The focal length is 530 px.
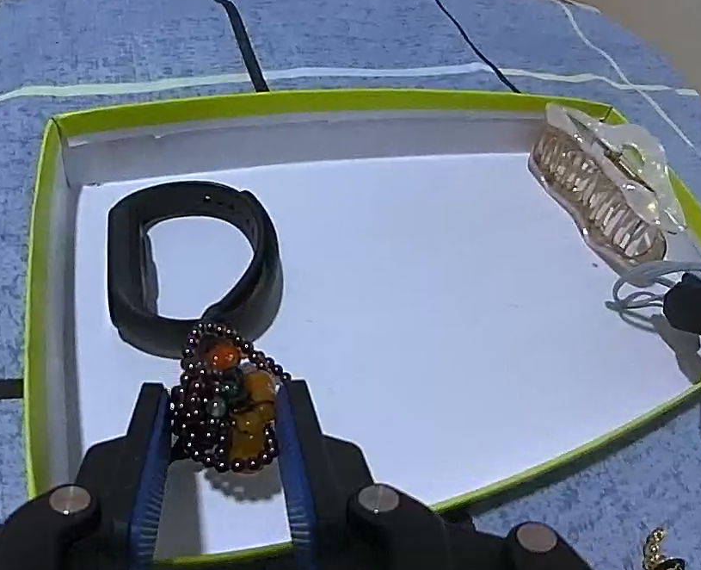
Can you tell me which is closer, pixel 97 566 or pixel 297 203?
pixel 97 566

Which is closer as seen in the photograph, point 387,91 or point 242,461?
point 242,461

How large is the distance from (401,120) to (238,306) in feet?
0.387

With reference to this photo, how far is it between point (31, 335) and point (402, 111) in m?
0.168

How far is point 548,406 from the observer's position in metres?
0.168

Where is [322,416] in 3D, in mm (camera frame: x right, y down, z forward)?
(-7, 37, 148)

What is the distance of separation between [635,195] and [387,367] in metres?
0.130

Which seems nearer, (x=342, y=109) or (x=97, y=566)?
(x=97, y=566)

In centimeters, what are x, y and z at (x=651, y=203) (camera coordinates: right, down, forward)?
(12.7, -3.0, 19.2)

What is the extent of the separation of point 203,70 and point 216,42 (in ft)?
0.094

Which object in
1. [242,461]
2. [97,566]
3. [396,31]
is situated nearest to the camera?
[97,566]

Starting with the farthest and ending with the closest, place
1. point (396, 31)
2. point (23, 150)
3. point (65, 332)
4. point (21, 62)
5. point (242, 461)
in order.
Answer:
point (396, 31), point (21, 62), point (23, 150), point (65, 332), point (242, 461)

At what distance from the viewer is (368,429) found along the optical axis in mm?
149

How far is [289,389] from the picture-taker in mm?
112

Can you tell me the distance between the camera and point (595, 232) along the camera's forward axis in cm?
22.1

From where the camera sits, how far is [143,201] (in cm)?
16.2

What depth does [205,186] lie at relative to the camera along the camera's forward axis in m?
0.173

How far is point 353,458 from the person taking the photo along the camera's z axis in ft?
0.306

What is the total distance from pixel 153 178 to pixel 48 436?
11.5 centimetres

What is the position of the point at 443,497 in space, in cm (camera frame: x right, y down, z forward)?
(2.9, 6.0, 14.2)

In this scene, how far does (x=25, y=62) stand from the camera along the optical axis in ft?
0.737

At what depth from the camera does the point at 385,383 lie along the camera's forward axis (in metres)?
0.159

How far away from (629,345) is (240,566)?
166 mm
